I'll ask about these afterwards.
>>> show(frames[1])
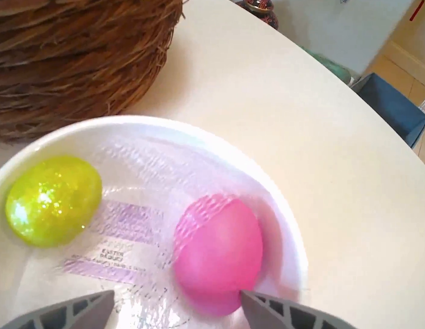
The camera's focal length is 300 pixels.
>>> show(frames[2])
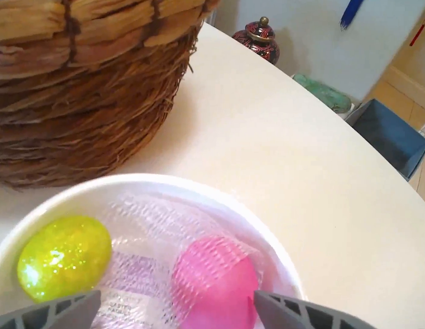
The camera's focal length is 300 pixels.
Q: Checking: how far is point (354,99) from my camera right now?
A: The distance from the camera to point (354,99) is 54 inches.
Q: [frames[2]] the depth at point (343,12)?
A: Point (343,12) is at a depth of 47 inches.
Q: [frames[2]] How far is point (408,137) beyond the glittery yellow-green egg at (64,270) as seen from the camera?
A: The range offset of point (408,137) beyond the glittery yellow-green egg at (64,270) is 48 inches.
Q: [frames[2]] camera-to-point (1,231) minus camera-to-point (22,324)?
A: Along the depth axis, point (1,231) lies beyond point (22,324) by 4 inches.
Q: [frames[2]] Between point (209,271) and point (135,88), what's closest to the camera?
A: Looking at point (209,271) and point (135,88), what sits nearer the lens is point (209,271).
